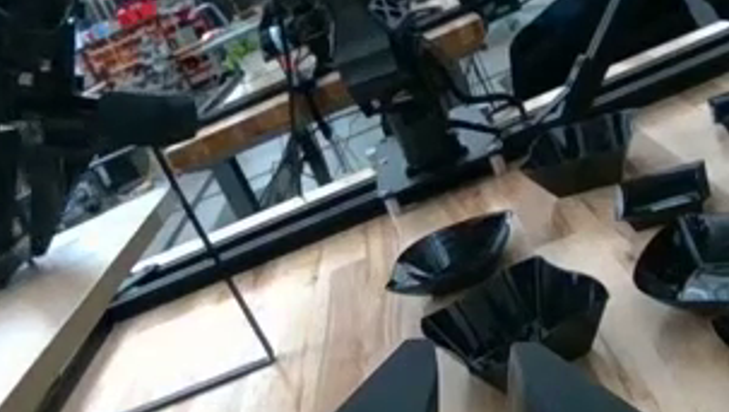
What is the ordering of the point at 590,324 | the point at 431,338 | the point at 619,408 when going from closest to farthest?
the point at 619,408
the point at 590,324
the point at 431,338

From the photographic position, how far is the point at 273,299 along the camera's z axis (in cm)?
68.2

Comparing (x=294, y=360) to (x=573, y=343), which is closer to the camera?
(x=573, y=343)

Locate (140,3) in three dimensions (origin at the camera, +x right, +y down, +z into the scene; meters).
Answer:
(-1.026, -0.928, 3.718)

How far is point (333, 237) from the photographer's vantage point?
2.531 feet

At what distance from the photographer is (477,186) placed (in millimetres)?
725

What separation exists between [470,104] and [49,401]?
47.5 cm

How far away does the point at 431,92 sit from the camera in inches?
28.74

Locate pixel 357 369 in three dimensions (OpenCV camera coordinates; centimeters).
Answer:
(-0.4, 10.8, 50.8)

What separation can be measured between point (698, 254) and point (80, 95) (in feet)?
1.181

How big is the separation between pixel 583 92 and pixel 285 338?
361 millimetres

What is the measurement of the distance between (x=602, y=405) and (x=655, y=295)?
1.132ft

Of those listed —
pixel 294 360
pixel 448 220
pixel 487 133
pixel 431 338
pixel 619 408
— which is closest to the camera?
pixel 619 408

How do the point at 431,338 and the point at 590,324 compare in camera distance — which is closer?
the point at 590,324

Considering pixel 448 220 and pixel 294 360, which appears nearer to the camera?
pixel 294 360

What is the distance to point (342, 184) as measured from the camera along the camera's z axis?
2.758 ft

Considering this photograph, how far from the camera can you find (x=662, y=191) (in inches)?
20.19

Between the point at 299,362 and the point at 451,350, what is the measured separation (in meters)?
0.159

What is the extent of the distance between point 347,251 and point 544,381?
0.631 meters

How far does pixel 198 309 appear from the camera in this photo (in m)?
0.743

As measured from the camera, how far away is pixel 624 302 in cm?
44.2

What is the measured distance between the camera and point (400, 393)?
0.085 meters

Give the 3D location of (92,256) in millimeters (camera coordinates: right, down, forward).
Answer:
(-149, 28, 438)
